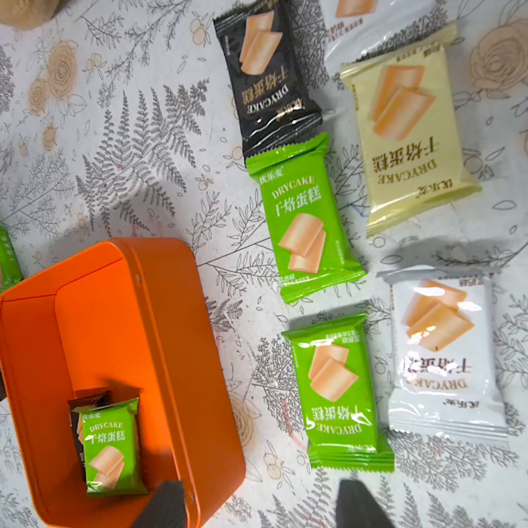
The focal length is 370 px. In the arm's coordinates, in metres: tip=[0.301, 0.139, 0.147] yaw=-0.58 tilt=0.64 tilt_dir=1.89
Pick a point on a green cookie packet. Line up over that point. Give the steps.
Green cookie packet: pixel (332, 363)
Spot straight below the gripper: (375, 375)
Gap right in the picture: about -0.022 m
Gap up in the picture: about 0.005 m
Picture right, in the arm's axes = (cos(yaw), sin(yaw)) = (cos(-0.58), sin(-0.58)) = (0.836, -0.548)
Picture up, in the arm's axes = (-sin(yaw), cos(yaw)) = (0.548, 0.836)
Move = gap right * picture right + gap up * picture up = -0.022 * (0.836, -0.548) + 0.005 * (0.548, 0.836) = (-0.016, 0.016) m
Target = tip + move = (0.301, 0.139) + (-0.016, 0.016) = (0.285, 0.155) m
Distance to move = sqrt((-0.016)^2 + 0.016^2) = 0.023 m
Lined up before moving (within 0.02 m)? 0.023 >= 0.02, so no
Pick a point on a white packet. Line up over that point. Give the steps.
White packet: pixel (445, 399)
Spot straight below the gripper: (375, 375)
Gap right in the picture: about 0.034 m
Gap up in the picture: about -0.005 m
Picture right, in the arm's axes = (cos(yaw), sin(yaw)) = (cos(-0.58), sin(-0.58)) = (0.836, -0.548)
Picture up, in the arm's axes = (-sin(yaw), cos(yaw)) = (0.548, 0.836)
Move = gap right * picture right + gap up * picture up = 0.034 * (0.836, -0.548) + (-0.005) * (0.548, 0.836) = (0.026, -0.023) m
Target = tip + move = (0.301, 0.139) + (0.026, -0.023) = (0.327, 0.116) m
Distance to move = sqrt(0.026^2 + (-0.023)^2) = 0.035 m
Lined up before moving (within 0.02 m)? 0.035 >= 0.02, so no
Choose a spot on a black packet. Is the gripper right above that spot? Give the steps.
Black packet: pixel (277, 112)
Spot straight below the gripper: (375, 375)
Gap right in the picture: about -0.055 m
Gap up in the picture: about 0.135 m
Picture right, in the arm's axes = (cos(yaw), sin(yaw)) = (cos(-0.58), sin(-0.58)) = (0.836, -0.548)
Picture up, in the arm's axes = (-sin(yaw), cos(yaw)) = (0.548, 0.836)
Move = gap right * picture right + gap up * picture up = -0.055 * (0.836, -0.548) + 0.135 * (0.548, 0.836) = (0.028, 0.143) m
Target = tip + move = (0.301, 0.139) + (0.028, 0.143) = (0.329, 0.282) m
Distance to move = sqrt(0.028^2 + 0.143^2) = 0.146 m
Lined up (within 0.02 m)? 0.146 >= 0.02, so no
